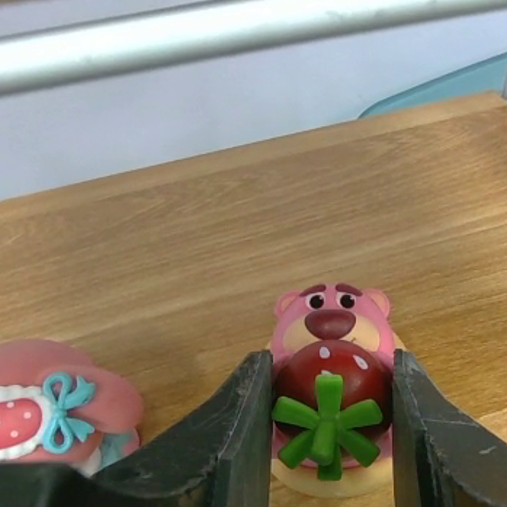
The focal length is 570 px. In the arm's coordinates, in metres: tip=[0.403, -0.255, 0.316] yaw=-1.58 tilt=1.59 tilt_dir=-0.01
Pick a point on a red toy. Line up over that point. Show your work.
Red toy: pixel (29, 398)
Where the gripper would land: (333, 367)
Gap right in the image ≈ -0.072 m
Gap up in the image ≈ -0.015 m
Image right, in the arm's axes = (cos(yaw), sin(yaw)) = (cos(-1.58), sin(-1.58)) = (-0.009, -1.000)
Image up, in the arm's axes = (-sin(yaw), cos(yaw)) = (1.000, -0.009)
Move = gap right × image right + gap up × image up = -0.072 × (-0.009, -1.000) + (-0.015) × (1.000, -0.009) = (-0.014, 0.072) m
New position = tip + move = (0.403, -0.255) + (-0.014, 0.072) = (0.389, -0.183) m
Distance to move = √((-0.014)² + 0.072²) = 0.073 m
Lined up before moving (within 0.02 m)? 0.073 ≥ 0.02, so no
